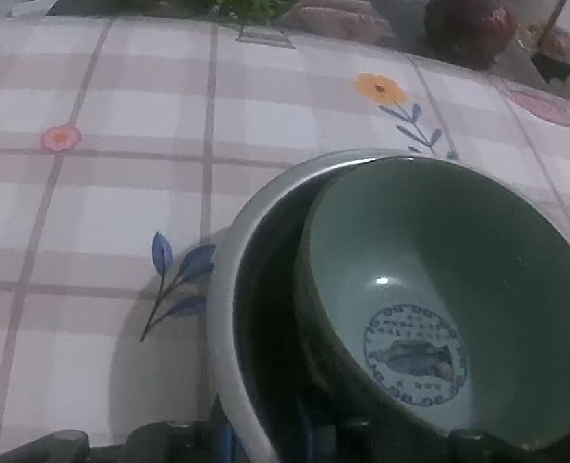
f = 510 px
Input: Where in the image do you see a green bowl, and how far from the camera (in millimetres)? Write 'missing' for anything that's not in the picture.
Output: column 459, row 286, 206 mm
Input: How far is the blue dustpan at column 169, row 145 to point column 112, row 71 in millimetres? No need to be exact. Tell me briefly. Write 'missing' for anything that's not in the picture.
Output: missing
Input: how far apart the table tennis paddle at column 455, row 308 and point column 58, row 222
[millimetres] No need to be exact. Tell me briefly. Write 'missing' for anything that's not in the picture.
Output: missing
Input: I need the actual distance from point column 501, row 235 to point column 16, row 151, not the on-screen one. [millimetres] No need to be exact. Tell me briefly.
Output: A string stretched from point column 501, row 235 to point column 16, row 151 would measure 230 mm.
